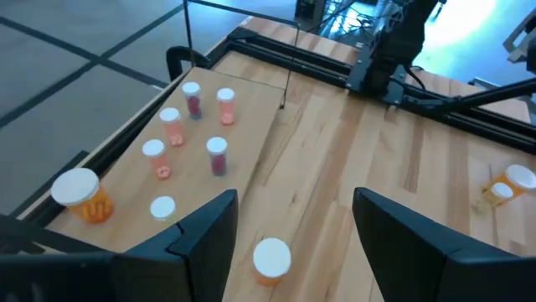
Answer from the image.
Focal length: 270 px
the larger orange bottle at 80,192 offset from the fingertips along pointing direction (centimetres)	17
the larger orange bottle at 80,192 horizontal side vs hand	left
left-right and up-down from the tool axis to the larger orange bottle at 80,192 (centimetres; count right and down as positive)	(-22, 9)
